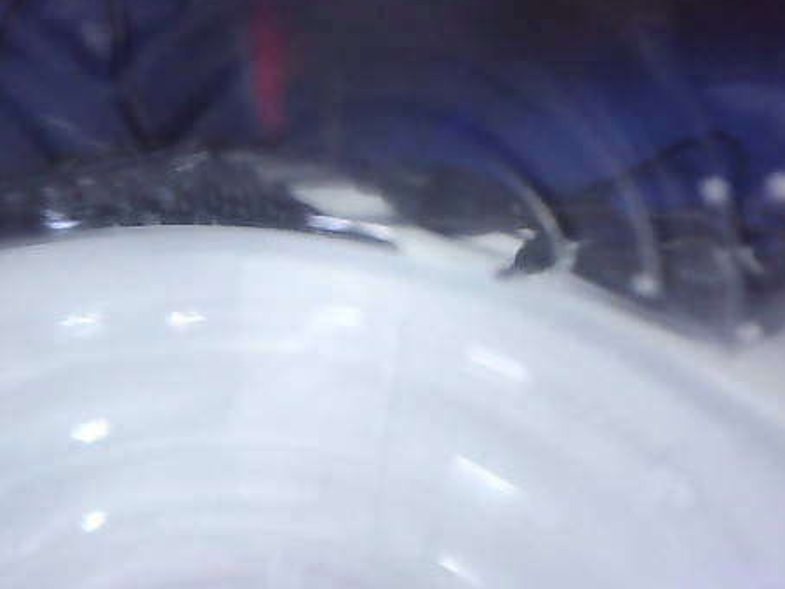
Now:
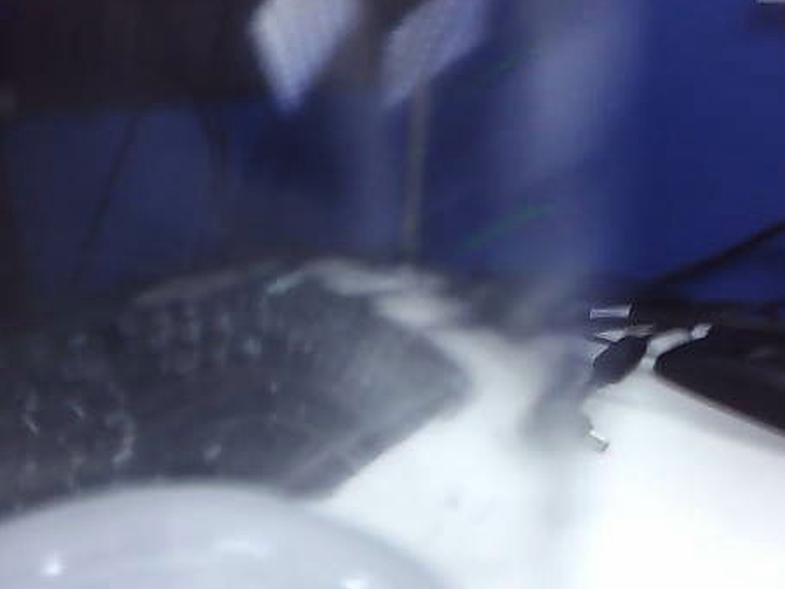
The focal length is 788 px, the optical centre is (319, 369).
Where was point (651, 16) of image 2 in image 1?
out of view
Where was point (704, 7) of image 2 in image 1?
out of view
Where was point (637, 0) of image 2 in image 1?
out of view
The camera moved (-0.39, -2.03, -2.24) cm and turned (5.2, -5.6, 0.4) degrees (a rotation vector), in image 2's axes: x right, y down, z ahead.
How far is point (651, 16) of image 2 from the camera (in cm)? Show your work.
Same point in image 1: out of view, so can't triangulate
Depth ≈ 55.0 cm
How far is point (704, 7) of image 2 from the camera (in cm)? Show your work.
Same point in image 1: out of view, so can't triangulate
Depth ≈ 52.8 cm
